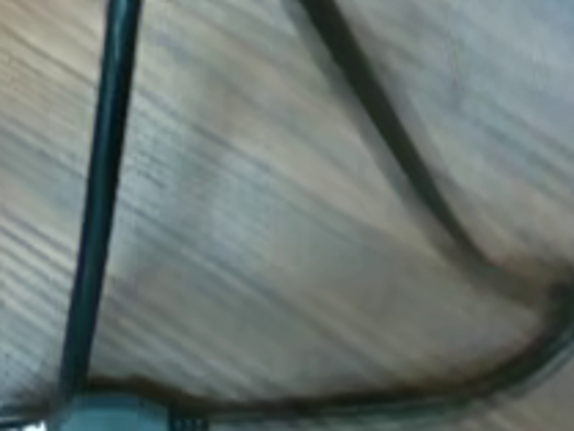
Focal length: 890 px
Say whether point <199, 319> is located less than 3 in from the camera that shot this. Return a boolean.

false

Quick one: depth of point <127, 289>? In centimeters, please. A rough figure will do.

19 cm

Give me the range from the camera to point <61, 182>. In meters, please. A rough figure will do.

0.19 m

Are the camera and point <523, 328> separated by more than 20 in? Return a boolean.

false

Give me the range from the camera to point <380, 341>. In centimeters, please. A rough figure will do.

19 cm

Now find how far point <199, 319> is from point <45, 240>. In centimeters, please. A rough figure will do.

4 cm

